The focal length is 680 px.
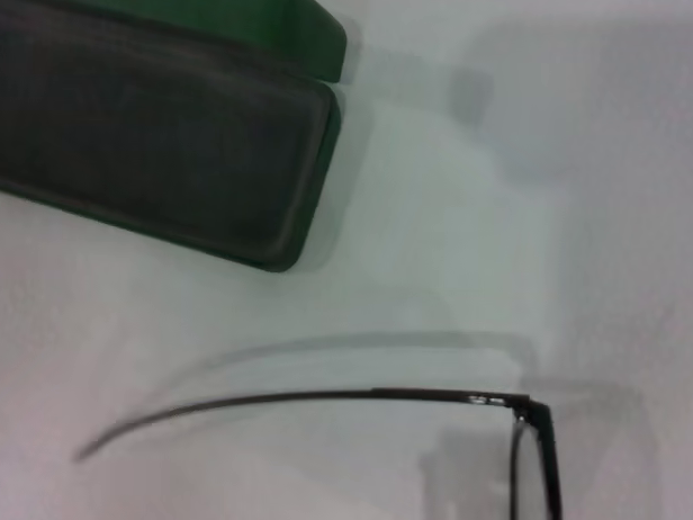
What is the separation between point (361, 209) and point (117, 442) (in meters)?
0.105

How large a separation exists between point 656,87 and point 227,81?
133 millimetres

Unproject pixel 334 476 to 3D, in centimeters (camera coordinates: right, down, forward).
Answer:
(-0.4, 6.5, 20.5)

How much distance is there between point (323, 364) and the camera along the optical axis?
210 mm

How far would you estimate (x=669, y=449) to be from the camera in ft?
0.634

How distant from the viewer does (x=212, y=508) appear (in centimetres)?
20.8

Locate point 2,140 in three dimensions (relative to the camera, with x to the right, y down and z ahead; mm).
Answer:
(-114, -40, 230)

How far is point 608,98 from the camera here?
211 millimetres

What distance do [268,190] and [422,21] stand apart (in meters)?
0.075

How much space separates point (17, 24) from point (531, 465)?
0.217 m

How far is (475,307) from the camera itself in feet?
0.677

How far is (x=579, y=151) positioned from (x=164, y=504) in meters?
0.167

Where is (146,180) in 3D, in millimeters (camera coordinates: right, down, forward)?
(-63, -25, 219)

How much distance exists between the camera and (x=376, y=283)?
0.212 metres

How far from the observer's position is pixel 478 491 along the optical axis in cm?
19.9

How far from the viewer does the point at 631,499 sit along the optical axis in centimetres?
19.3

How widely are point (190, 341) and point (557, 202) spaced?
0.122 m

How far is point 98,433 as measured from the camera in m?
0.216
